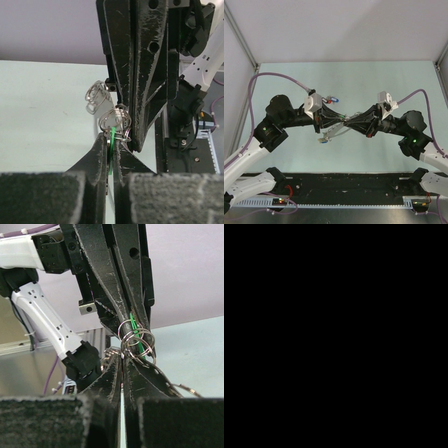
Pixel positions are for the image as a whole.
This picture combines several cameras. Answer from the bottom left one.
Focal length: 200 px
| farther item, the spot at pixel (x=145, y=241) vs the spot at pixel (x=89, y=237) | spot at pixel (x=145, y=241) |
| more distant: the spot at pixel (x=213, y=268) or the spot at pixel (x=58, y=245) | spot at pixel (x=213, y=268) |
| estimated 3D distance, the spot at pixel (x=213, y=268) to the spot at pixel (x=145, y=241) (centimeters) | 64 |
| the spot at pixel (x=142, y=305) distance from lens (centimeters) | 15 |
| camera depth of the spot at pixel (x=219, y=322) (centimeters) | 71 |
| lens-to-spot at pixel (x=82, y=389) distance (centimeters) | 55 |
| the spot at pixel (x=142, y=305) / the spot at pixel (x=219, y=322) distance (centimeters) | 68 |
